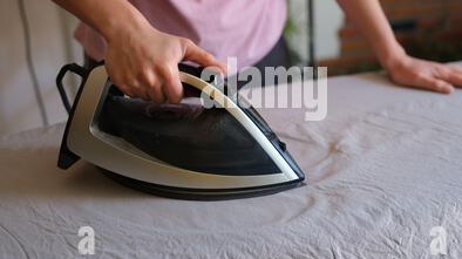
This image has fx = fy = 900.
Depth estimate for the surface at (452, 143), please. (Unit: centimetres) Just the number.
109.8
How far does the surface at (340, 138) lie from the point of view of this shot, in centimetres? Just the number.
112.6
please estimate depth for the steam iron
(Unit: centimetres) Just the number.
102.1
